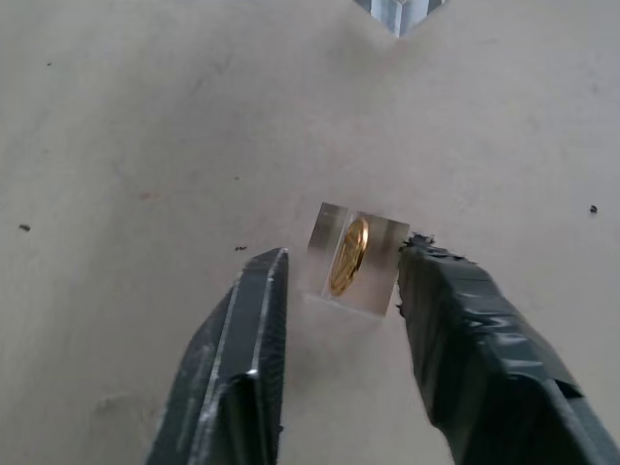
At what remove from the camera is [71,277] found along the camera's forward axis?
5.36 inches

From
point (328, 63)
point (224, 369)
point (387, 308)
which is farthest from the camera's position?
point (328, 63)

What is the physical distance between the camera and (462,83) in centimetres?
14.9

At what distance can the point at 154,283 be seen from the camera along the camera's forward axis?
0.436 feet

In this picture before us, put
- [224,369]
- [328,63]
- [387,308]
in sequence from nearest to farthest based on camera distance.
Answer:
1. [224,369]
2. [387,308]
3. [328,63]

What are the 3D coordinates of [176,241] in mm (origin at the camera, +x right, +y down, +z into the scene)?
(-46, 3, 138)

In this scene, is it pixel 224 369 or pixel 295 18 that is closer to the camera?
pixel 224 369

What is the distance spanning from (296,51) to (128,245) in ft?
0.33

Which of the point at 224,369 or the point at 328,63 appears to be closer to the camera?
the point at 224,369

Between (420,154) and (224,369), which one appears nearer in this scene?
(224,369)

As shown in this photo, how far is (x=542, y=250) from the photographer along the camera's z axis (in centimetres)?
12.6

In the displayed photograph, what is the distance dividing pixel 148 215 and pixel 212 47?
0.253ft

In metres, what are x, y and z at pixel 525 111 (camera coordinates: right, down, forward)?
(0.077, -0.043, 0.143)

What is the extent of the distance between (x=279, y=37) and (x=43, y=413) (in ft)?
0.53

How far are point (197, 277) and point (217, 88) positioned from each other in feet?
0.25

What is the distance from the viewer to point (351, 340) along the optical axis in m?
0.12

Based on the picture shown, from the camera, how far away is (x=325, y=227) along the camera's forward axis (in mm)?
134

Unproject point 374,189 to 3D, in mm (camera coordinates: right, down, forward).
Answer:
(22, -15, 137)

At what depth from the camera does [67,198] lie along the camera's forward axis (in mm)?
147

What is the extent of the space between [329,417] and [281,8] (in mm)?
159

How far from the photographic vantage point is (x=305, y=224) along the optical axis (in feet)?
0.44

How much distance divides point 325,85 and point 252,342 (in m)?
0.12

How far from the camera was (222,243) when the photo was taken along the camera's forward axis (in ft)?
0.45
